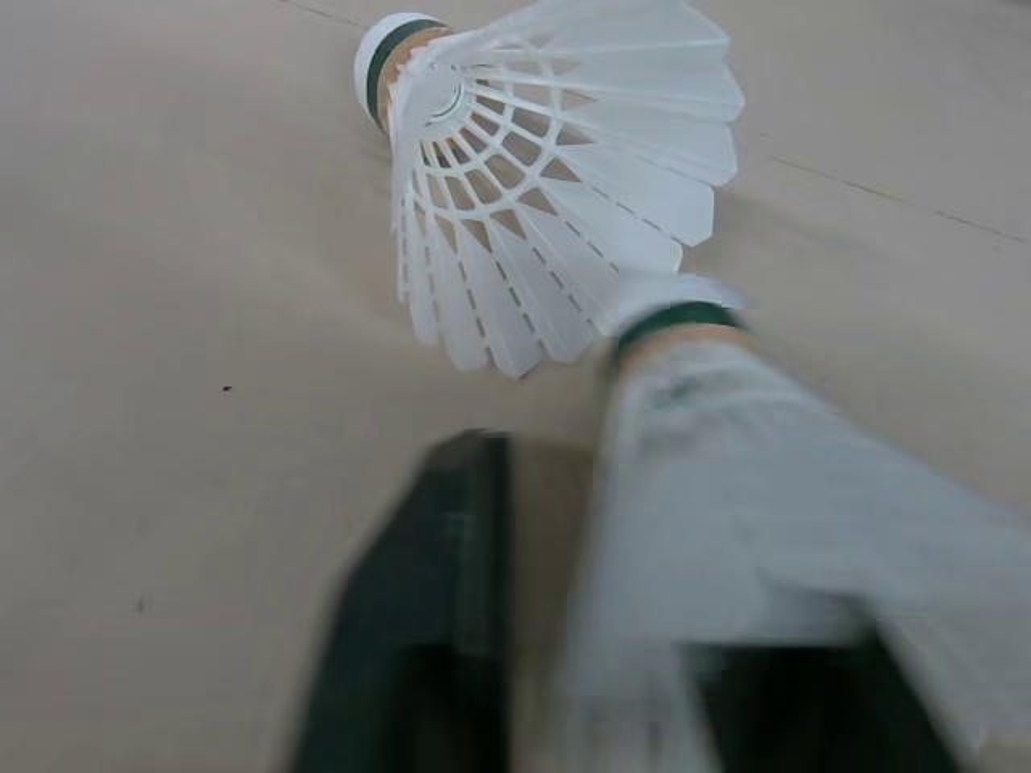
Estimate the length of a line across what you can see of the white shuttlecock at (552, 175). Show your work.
Actual size: about 7.1 cm
Edges: (393, 209), (732, 137)
Size in pixels = sqrt((732 - 393)^2 + (209 - 137)^2) = 347 px
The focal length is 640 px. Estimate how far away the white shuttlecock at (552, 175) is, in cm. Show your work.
Depth = focal length * actual size / size in pixels = 640 * 7.1 / 347 = 13.1 cm
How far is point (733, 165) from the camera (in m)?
0.13
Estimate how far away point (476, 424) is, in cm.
10.7
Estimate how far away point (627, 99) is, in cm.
13.0
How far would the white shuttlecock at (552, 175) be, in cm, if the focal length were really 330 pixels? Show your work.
Depth = focal length * actual size / size in pixels = 330 * 7.1 / 347 = 6.8 cm
